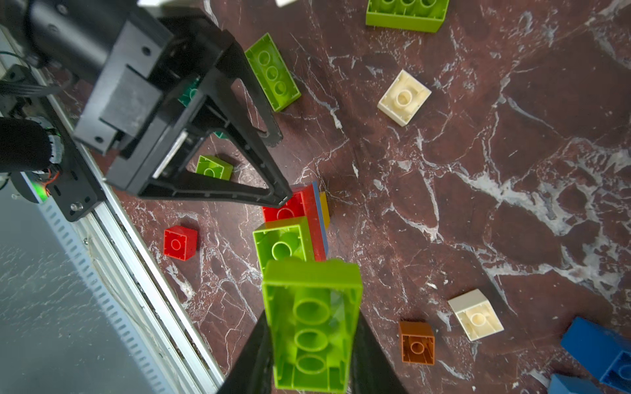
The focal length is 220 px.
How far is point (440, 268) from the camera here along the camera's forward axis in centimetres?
23.7

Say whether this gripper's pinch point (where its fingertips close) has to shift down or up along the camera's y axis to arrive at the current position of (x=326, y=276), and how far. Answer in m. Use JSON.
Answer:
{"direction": "up", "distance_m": 0.026}

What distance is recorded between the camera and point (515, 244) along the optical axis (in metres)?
0.218

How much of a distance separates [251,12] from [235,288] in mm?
302

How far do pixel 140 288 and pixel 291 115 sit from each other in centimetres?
32.3

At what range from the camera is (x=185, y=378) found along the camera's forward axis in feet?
1.088

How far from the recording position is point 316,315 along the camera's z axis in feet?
0.259

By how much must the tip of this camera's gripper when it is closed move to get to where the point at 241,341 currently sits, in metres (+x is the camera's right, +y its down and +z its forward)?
(-0.096, 0.139, 0.209)

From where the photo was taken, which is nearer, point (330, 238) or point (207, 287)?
point (330, 238)

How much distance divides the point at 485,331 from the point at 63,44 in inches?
14.00

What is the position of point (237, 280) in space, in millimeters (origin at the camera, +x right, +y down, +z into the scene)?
(-96, 106, 290)

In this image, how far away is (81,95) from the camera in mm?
293

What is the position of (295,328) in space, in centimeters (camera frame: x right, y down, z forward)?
(-0.5, 4.6, 8.2)

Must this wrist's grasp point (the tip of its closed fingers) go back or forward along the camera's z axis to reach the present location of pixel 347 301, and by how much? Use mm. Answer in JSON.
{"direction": "back", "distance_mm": 21}

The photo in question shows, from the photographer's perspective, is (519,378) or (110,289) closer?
(519,378)

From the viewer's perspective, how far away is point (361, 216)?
0.244m

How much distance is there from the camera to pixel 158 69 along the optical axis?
0.098m

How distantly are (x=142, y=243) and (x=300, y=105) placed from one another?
0.282 metres

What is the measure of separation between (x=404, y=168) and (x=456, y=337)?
0.185 meters

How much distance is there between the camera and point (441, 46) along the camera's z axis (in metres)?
0.205

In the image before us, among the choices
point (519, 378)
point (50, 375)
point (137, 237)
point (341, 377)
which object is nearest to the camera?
point (341, 377)

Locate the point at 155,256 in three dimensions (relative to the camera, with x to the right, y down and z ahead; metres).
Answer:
(-0.217, 0.082, 0.310)

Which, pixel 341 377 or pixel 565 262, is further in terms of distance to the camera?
pixel 565 262

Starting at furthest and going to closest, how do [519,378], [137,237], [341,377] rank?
[137,237], [519,378], [341,377]

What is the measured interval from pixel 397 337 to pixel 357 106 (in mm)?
248

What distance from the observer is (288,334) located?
0.083 m

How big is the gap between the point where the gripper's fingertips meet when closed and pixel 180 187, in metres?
0.089
